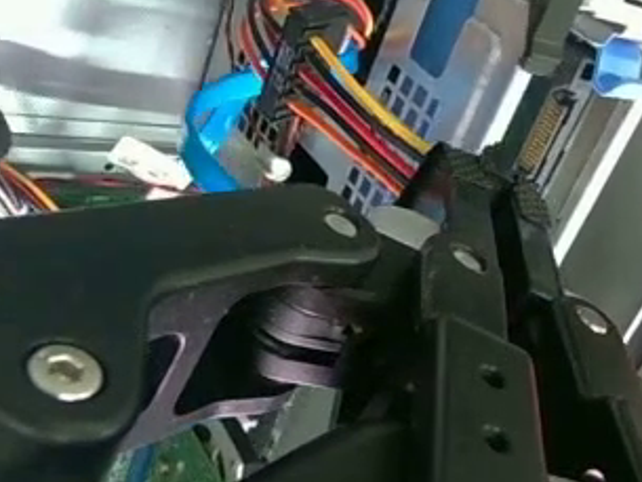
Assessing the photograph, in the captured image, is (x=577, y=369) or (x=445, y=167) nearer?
(x=577, y=369)

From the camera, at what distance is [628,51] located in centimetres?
19.2

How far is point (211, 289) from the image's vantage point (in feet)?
0.307

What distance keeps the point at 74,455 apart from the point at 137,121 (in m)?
0.267

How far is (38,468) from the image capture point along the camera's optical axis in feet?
0.221

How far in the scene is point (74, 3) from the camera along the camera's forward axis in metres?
0.287

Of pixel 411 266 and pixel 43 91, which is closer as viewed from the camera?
pixel 411 266

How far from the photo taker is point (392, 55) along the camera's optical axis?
0.756 feet

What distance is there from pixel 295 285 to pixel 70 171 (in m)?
0.230

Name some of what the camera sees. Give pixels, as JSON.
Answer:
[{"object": "coloured power wires", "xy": [346, 87]}]

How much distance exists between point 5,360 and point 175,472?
325mm

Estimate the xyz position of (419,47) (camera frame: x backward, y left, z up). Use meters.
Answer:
(-0.221, -0.027, 0.051)

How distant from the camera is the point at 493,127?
19.9 cm

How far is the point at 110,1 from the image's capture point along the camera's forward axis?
292mm

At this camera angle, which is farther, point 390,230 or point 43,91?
point 43,91

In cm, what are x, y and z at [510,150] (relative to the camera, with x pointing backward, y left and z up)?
(-20.3, -4.7, 2.2)

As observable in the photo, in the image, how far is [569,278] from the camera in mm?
298

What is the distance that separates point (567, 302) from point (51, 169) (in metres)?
0.236
